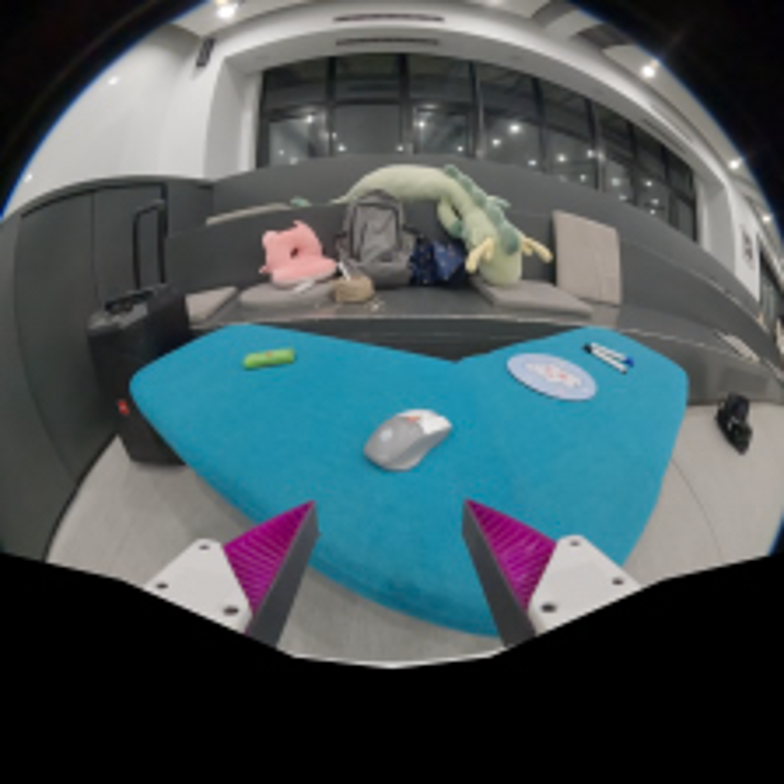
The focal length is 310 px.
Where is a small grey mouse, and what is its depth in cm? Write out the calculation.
Pixel: (404, 439)
Edge pixels: (392, 421), (422, 455)
Span in the image = √((422 − 392)² + (455 − 421)²) = 45 px
Physical span ≈ 5.7 cm
Depth = focal length × physical span ÷ span in the image = 310 × 5.7 ÷ 45 = 39.3 cm
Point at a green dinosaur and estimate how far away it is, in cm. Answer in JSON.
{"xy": [495, 250], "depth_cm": 106.6}
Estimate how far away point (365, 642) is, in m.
0.479
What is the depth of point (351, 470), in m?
0.362
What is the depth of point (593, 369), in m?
0.605
